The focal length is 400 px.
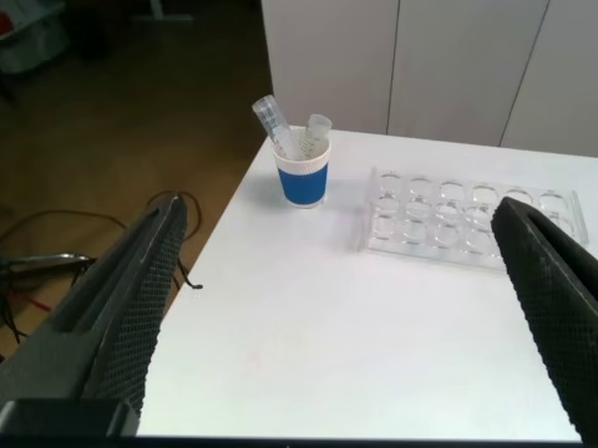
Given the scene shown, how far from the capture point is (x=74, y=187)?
1.89 meters

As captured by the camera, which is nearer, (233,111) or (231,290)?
(231,290)

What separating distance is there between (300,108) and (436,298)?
106.9 centimetres

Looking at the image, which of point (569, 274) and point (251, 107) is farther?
point (251, 107)

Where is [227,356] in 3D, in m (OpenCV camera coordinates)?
(-0.077, 0.142, 0.432)

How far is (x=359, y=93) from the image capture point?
1.37m

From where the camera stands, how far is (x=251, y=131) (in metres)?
2.06

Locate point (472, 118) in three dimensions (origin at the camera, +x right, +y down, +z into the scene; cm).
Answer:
(59.8, -36.2, 137.4)

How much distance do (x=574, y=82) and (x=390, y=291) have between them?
1.04 metres

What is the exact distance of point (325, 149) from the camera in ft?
1.68

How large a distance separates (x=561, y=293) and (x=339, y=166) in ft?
1.80

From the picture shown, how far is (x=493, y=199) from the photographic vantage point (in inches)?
18.39

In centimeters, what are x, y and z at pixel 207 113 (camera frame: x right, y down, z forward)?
(-50.2, -60.6, 220.9)

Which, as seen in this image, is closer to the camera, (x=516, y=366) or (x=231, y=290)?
(x=516, y=366)

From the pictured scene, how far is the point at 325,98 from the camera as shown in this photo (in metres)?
1.38

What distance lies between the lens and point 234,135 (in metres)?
2.05

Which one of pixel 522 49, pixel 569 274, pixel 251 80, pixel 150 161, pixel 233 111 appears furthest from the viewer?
pixel 251 80

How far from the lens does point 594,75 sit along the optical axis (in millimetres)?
1057

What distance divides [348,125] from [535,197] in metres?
0.98

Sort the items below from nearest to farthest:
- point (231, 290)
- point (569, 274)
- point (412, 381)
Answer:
point (569, 274), point (412, 381), point (231, 290)

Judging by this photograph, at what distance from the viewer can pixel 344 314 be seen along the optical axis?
1.483 ft

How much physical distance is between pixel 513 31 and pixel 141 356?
4.502ft

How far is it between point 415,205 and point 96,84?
2673mm
